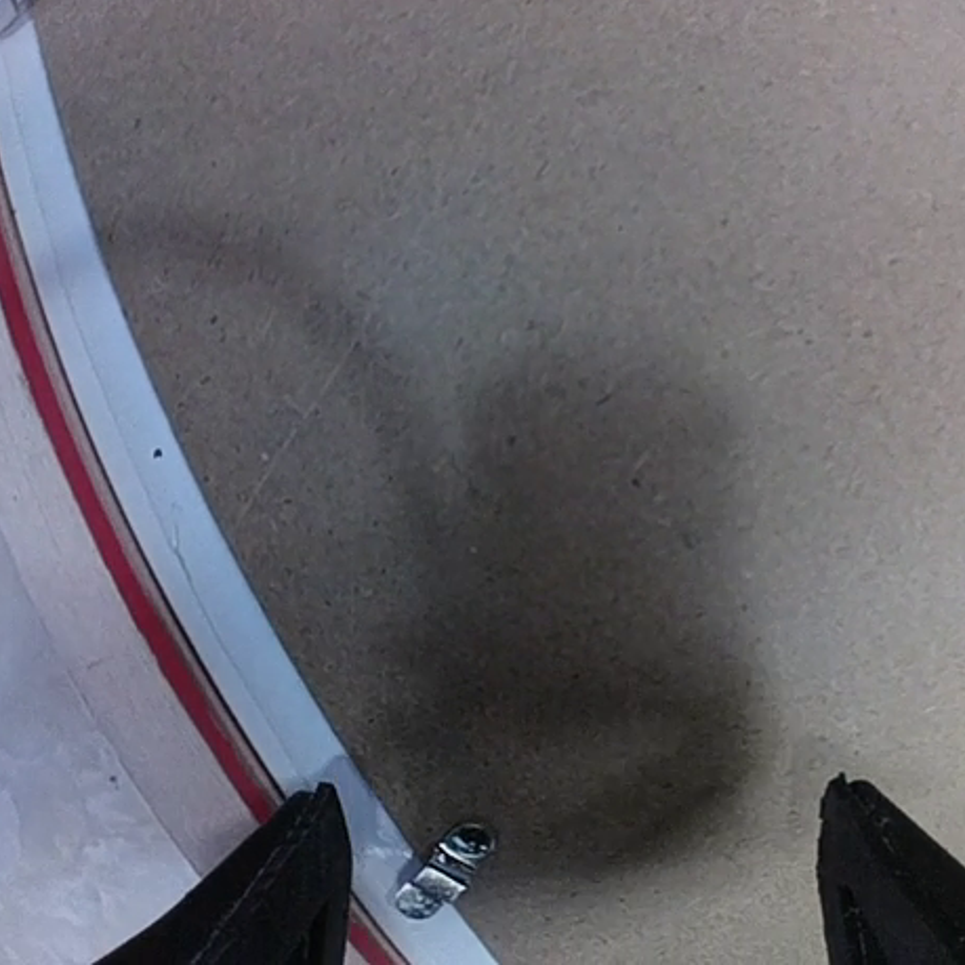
Q1. the small metal clip near [440, 879] relative to the jaws, all three axes please
[a] left by 2.3 cm, down by 2.2 cm, forward by 0.5 cm
[b] right by 2.3 cm, down by 2.2 cm, forward by 0.5 cm
[c] left by 2.3 cm, up by 2.2 cm, forward by 0.5 cm
[d] right by 2.3 cm, up by 2.2 cm, forward by 0.5 cm
A1. [a]

